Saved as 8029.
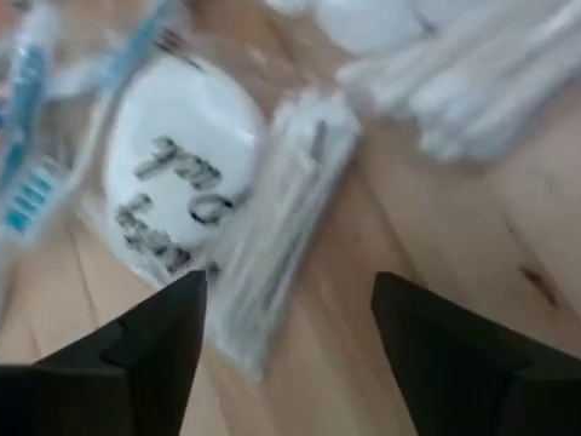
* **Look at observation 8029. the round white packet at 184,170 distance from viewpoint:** 12 cm
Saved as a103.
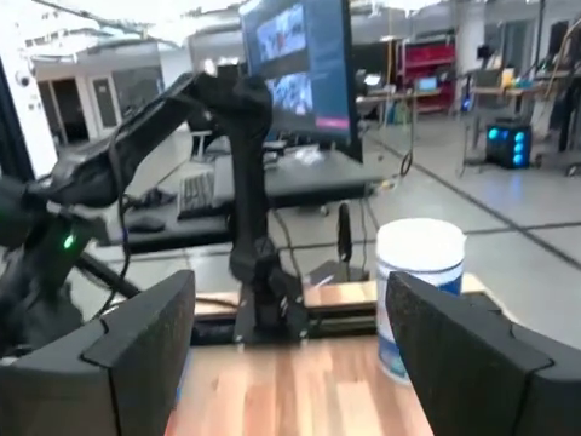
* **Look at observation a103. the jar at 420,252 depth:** 49 cm
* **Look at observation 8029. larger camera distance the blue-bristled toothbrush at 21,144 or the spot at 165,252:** the blue-bristled toothbrush at 21,144
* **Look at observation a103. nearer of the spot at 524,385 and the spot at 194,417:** the spot at 524,385
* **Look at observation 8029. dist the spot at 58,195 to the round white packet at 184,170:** 8 cm
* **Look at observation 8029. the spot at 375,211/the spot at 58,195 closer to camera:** the spot at 375,211
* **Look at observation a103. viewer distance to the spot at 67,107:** 445 cm
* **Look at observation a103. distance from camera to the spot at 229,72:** 50 cm
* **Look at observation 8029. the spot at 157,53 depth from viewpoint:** 14 cm
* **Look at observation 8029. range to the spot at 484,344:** 7 cm
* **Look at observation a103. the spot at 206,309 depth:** 76 cm
